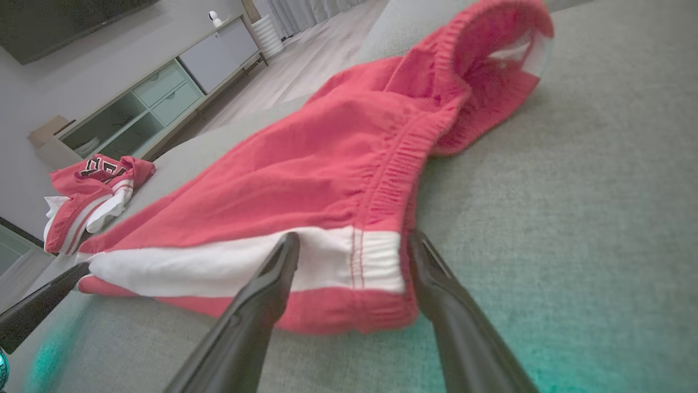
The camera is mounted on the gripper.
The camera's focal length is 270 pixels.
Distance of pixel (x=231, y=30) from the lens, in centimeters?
238.5
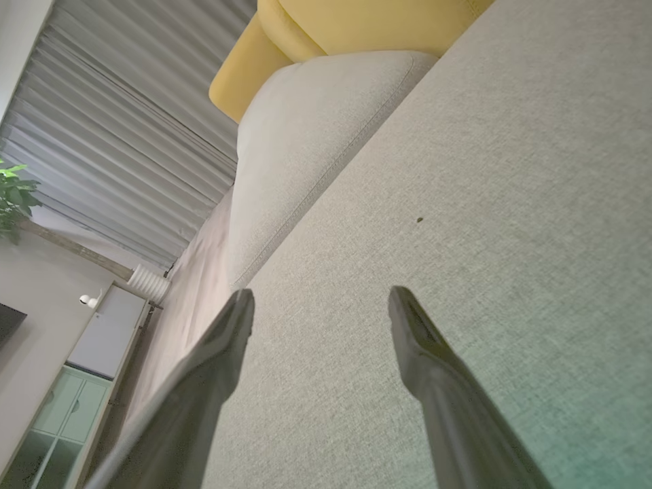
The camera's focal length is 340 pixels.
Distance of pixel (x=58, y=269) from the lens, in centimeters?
293.9
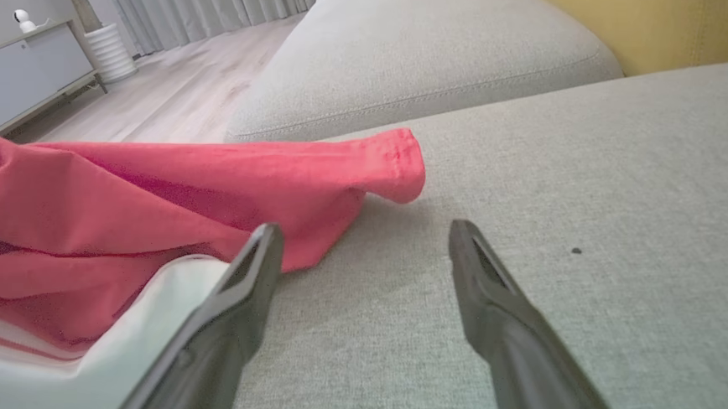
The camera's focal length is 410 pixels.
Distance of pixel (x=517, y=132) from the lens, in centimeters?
30.3
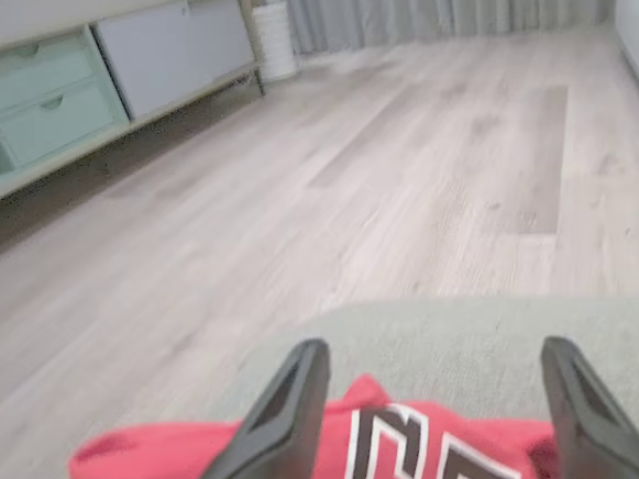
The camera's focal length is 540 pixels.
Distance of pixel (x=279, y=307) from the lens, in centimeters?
108.0
